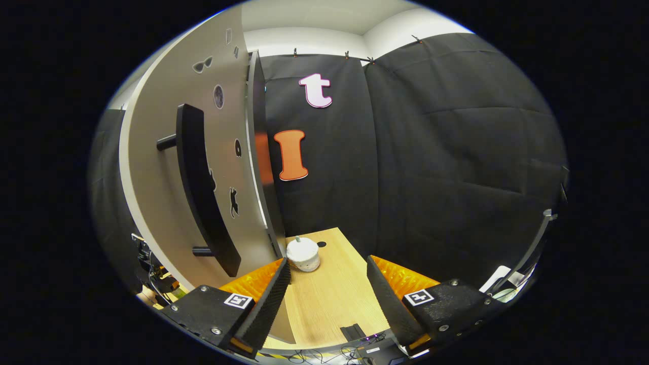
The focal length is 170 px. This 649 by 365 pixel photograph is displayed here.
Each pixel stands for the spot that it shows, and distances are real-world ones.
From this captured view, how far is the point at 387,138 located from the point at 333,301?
1.026 m

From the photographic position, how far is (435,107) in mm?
571

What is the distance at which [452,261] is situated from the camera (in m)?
0.565

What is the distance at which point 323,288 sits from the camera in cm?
52.5

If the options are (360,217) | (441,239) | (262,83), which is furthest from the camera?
(360,217)

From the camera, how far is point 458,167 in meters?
0.541

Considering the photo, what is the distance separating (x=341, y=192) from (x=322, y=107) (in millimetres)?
607

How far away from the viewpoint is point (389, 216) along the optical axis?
1050 millimetres

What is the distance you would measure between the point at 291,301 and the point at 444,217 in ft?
2.666

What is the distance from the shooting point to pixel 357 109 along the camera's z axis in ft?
3.044

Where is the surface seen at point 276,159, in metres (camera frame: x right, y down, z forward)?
(-0.267, -0.162, 0.848)

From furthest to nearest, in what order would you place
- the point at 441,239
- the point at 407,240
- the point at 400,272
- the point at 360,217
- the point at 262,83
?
the point at 360,217
the point at 407,240
the point at 441,239
the point at 262,83
the point at 400,272

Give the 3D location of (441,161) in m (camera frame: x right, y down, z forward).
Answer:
(0.558, -0.132, 0.631)

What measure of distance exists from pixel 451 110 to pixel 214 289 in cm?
90.2

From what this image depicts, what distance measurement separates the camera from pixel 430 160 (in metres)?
0.690

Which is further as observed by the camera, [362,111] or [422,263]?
[362,111]

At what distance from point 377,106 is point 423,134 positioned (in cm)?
42.4

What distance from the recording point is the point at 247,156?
363 mm

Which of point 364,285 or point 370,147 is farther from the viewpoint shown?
point 370,147

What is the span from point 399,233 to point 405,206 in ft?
0.751

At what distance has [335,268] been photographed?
2.119 ft

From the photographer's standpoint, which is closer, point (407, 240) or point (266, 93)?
point (266, 93)

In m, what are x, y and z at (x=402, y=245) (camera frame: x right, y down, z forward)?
(0.514, 0.446, 0.928)
